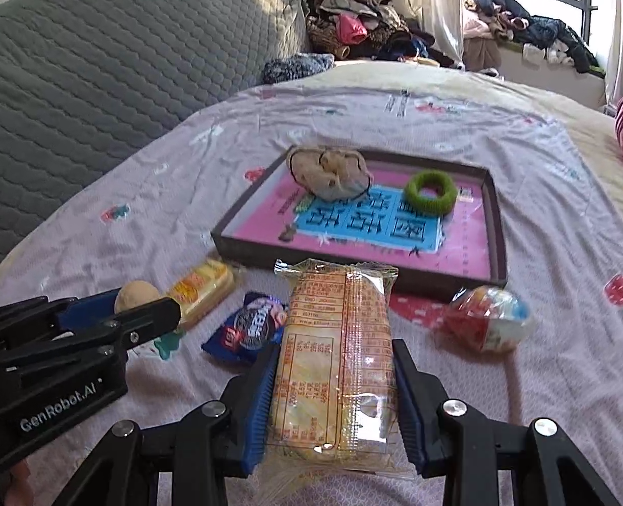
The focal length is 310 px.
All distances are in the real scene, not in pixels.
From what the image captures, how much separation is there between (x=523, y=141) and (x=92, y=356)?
2.346 feet

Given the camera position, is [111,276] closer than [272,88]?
Yes

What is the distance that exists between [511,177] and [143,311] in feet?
1.658

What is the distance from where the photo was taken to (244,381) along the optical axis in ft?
0.289

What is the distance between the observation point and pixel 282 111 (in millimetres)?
702

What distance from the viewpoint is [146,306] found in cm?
14.6

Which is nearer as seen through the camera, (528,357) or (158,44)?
(528,357)

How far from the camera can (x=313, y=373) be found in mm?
96

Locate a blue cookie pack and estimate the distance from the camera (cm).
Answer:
(249, 327), 24.3 cm

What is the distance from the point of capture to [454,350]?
0.223 meters

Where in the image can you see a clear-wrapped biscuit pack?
(335,364)

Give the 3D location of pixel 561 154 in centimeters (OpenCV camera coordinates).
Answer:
(51.2, -21.5, 47.6)

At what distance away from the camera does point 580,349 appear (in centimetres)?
19.2

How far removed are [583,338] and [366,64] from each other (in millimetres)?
1580

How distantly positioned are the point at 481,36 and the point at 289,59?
179.4 centimetres

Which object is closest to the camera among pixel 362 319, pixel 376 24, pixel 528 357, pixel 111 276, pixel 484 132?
pixel 362 319

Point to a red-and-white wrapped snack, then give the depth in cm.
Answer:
(489, 316), 19.8 cm

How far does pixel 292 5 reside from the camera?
4.136 ft

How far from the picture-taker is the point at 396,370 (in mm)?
94

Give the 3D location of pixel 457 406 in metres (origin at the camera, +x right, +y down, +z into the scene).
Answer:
(0.038, 0.040, 0.069)
